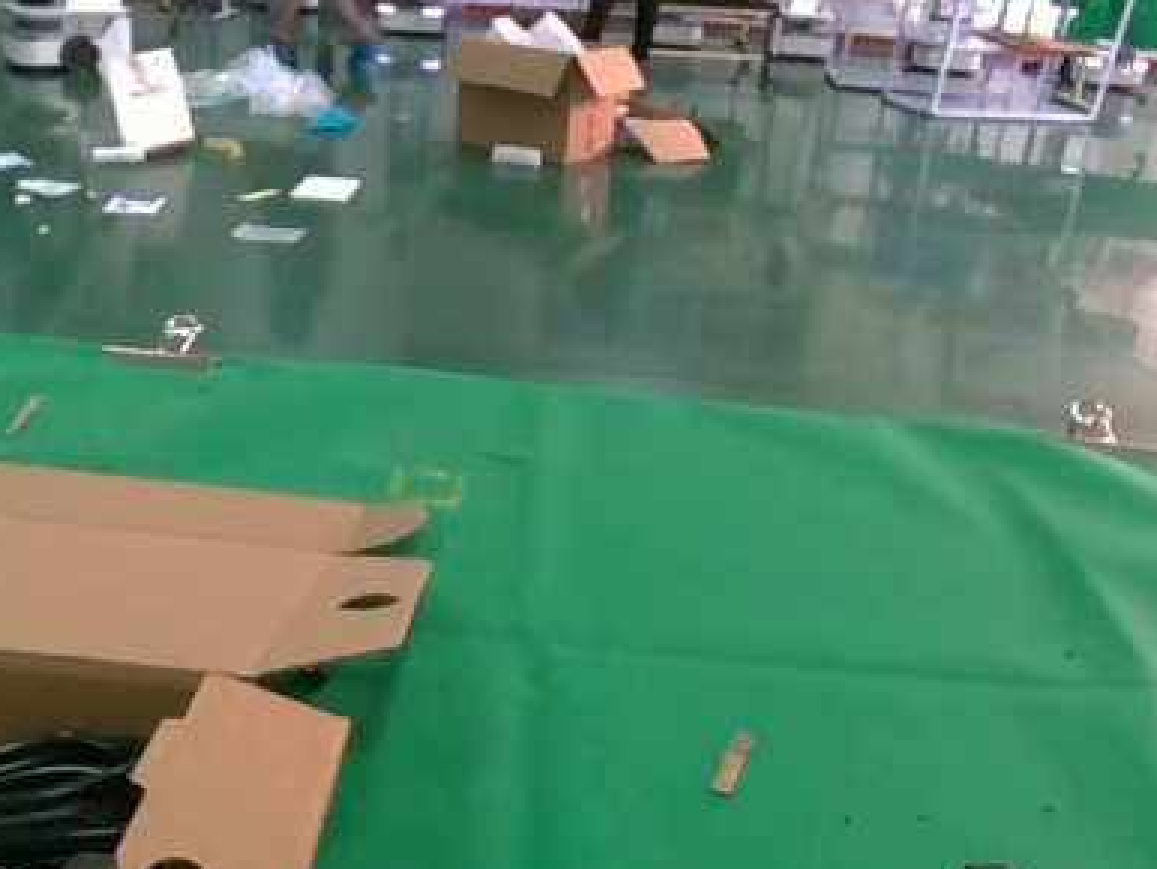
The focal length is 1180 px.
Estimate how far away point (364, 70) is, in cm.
515.8
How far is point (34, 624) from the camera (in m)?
0.428
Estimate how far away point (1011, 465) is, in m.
0.675
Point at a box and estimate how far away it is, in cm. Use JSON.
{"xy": [538, 97], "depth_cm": 405.7}
